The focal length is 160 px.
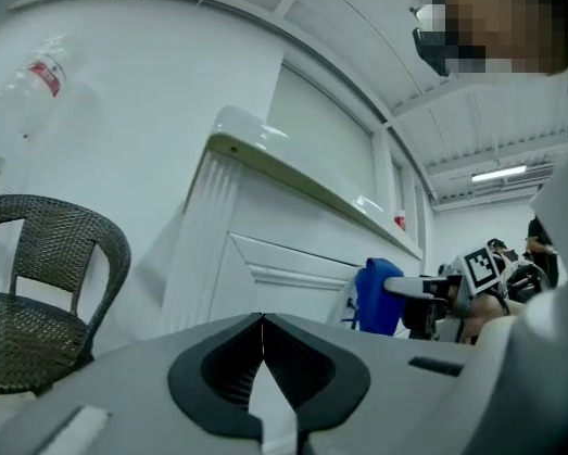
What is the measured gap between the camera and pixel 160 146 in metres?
0.541

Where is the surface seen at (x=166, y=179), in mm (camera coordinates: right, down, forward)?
(-468, -200, 551)

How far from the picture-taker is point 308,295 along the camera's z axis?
0.256 meters

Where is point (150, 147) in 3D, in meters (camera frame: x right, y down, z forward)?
(-0.548, -0.348, 0.517)

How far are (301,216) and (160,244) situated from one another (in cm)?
56.4

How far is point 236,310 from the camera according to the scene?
0.586 ft

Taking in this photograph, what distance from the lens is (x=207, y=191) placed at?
173 millimetres

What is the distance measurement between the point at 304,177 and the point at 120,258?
443 millimetres

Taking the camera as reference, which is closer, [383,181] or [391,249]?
[391,249]

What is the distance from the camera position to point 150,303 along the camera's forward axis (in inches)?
18.18

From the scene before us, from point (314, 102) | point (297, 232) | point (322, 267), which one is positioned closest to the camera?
point (297, 232)

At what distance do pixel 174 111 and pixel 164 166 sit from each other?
12.13 inches

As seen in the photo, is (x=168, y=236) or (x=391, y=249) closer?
(x=391, y=249)

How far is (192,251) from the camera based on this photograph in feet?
0.514

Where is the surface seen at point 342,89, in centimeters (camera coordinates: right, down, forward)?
(72.8, -161.6, 158.5)

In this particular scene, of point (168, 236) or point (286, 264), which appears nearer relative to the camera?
point (286, 264)

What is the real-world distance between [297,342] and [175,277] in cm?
13.9

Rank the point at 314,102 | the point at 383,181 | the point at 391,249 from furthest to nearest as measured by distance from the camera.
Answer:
1. the point at 383,181
2. the point at 314,102
3. the point at 391,249

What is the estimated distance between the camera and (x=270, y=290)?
0.214m

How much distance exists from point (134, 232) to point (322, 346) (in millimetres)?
696

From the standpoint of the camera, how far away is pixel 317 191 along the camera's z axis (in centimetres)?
25.5

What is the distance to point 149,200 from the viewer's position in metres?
0.506

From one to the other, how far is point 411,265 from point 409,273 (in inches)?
1.28
